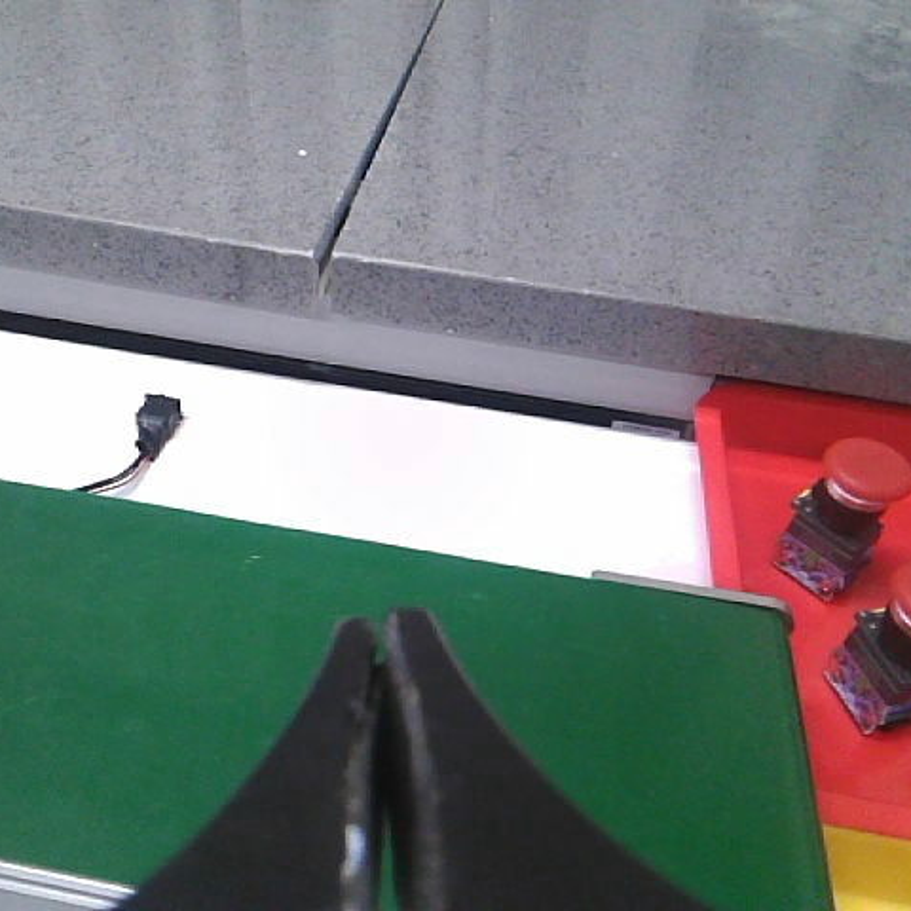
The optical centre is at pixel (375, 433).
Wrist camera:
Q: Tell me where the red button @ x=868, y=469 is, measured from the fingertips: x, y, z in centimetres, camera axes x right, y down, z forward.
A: (21.4, -1.6, 29.9)
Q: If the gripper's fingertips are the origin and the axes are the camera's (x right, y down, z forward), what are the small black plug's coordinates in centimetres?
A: (-12.1, -4.1, 39.7)
